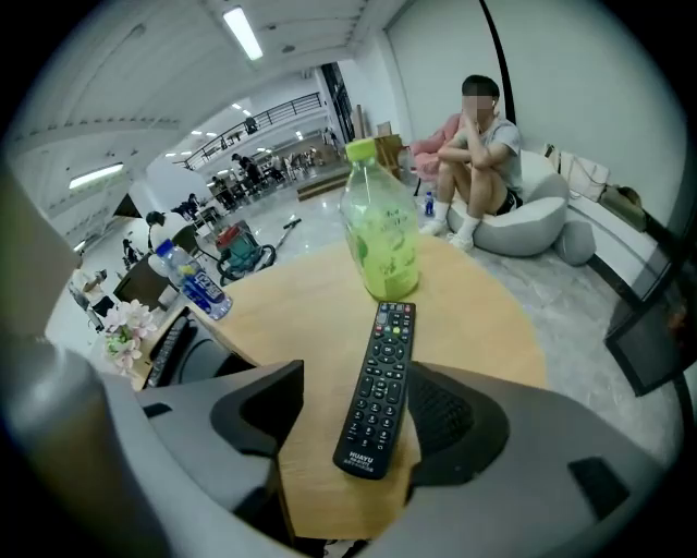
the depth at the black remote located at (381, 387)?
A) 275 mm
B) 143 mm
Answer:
B)
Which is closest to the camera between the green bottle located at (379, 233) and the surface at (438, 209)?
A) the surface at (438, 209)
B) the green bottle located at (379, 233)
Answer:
B)
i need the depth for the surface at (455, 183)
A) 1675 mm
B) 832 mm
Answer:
B)
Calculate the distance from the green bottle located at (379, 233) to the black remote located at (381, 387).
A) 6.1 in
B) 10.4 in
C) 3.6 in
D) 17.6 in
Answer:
A)
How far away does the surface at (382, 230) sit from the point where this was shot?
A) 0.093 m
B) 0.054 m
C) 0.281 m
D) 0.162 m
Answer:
D)
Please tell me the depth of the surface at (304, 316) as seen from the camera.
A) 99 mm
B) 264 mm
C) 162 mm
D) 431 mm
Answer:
B)
